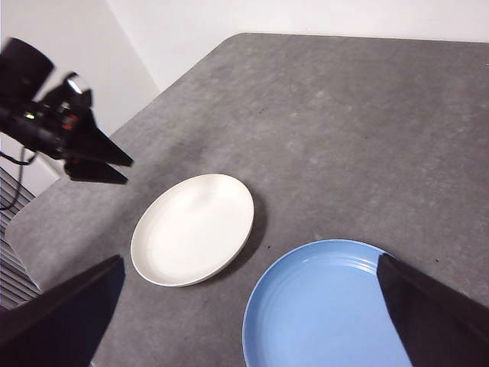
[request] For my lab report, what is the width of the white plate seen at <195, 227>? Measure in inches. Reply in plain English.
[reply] In reality, the white plate seen at <195, 227> is 7.7 in wide.
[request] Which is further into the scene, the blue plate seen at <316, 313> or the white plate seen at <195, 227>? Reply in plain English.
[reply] Seen from the camera, of the blue plate seen at <316, 313> and the white plate seen at <195, 227> the further one is the white plate.
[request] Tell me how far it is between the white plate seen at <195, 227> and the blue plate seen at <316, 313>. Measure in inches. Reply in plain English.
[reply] The actual distance between the white plate seen at <195, 227> and the blue plate seen at <316, 313> is close to 9.1 in.
